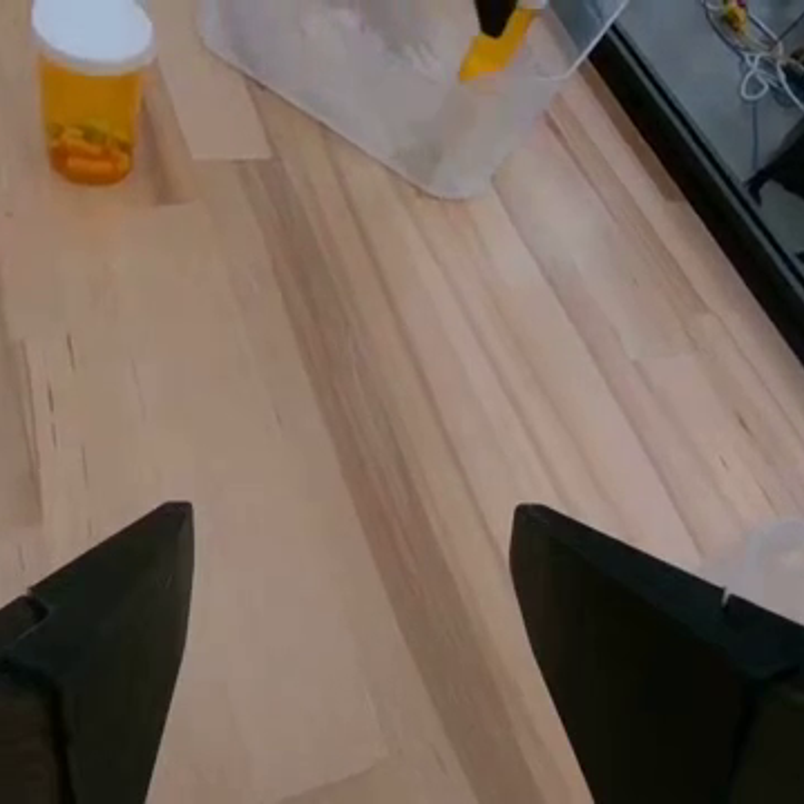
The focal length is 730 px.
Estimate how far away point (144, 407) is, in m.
0.273
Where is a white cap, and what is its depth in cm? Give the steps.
Pixel: (83, 34)
Edge pixels: (36, 37), (152, 37)
Size in the image = 152 − 36 = 116 px
Real size ≈ 4.3 cm
Distance from the camera = focal length × real size / size in the image = 730 × 4.3 / 116 = 27.1 cm
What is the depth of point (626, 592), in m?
0.076
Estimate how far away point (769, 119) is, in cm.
215.3
